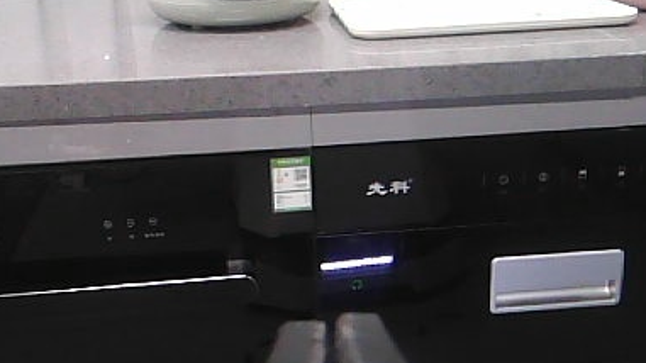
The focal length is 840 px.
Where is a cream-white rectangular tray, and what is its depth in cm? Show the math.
Location: (504, 7)
Edges: (338, 18), (618, 2)
Size in pixels = sqrt((618 - 338)^2 + (18 - 2)^2) = 280 px
Real size: about 38.7 cm
Depth = focal length * real size / size in pixels = 840 * 38.7 / 280 = 116.1 cm
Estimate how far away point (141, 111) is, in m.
0.890
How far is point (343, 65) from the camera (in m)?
0.915
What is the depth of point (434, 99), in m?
0.925
